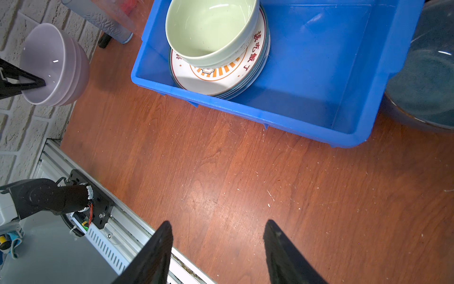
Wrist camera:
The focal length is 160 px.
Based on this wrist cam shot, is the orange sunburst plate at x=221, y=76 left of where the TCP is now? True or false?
False
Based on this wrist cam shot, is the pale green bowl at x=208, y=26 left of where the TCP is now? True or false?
True
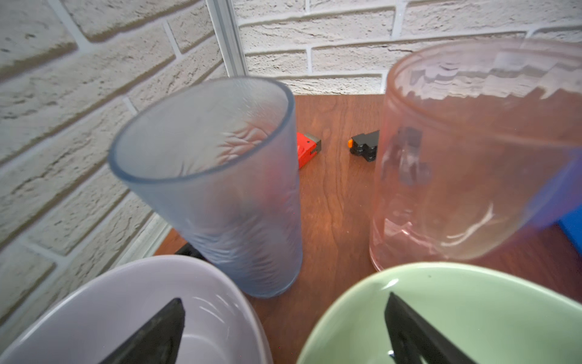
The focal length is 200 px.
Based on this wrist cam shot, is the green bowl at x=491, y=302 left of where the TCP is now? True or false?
False
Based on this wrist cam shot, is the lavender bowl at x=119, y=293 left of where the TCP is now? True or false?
True
